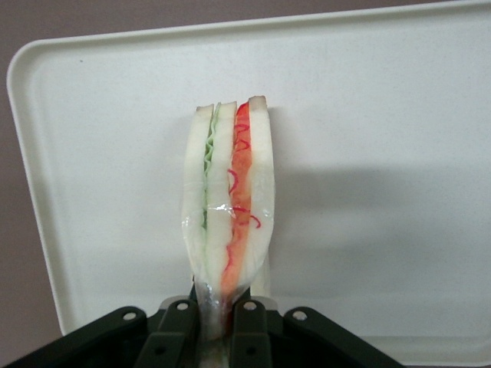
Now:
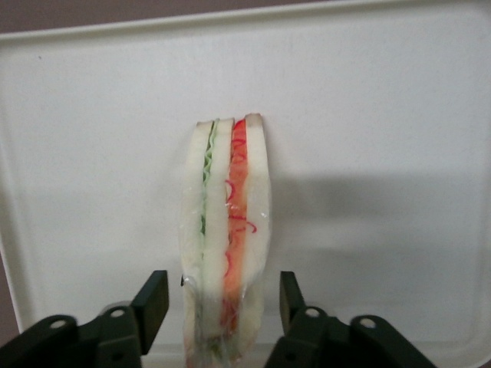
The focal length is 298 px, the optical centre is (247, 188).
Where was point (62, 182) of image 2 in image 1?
[100, 181]
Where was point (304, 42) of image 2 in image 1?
[340, 48]
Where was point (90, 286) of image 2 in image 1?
[125, 279]
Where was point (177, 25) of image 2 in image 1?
[215, 30]
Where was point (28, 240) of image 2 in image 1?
[66, 235]
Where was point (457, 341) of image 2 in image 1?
[477, 337]
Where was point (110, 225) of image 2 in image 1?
[146, 222]
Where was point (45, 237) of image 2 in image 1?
[83, 232]
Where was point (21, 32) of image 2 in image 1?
[64, 37]
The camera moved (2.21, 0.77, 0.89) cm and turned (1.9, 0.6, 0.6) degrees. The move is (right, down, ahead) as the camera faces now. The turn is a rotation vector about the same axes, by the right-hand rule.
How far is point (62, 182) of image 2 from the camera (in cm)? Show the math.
Same point in image 1: (100, 181)
Lens distortion: small
Corrected for the turn = (100, 181) rotated by (-1.9, -0.6, -0.6) degrees = (96, 192)
Disparity in x = 96 - 62 = 34 px
Pixels from centre = 96 - 247 = -151 px
Depth = (focal length · move right - pixels from centre · move ahead) / disparity = (298 · 2.21 - (-151) · 0.89) / 34 = (658.58 - (-134.39)) / 34 = 792.97 / 34 = 23.3 cm
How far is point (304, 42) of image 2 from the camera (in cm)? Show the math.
Same point in image 1: (340, 48)
Lens distortion: small
Corrected for the turn = (340, 48) rotated by (-1.9, -0.6, -0.6) degrees = (334, 59)
Disparity in x = 334 - 304 = 30 px
Pixels from centre = 334 - 247 = 87 px
Depth = (focal length · move right - pixels from centre · move ahead) / disparity = (298 · 2.21 - 87 · 0.89) / 30 = (658.58 - 77.43) / 30 = 581.15 / 30 = 19.4 cm
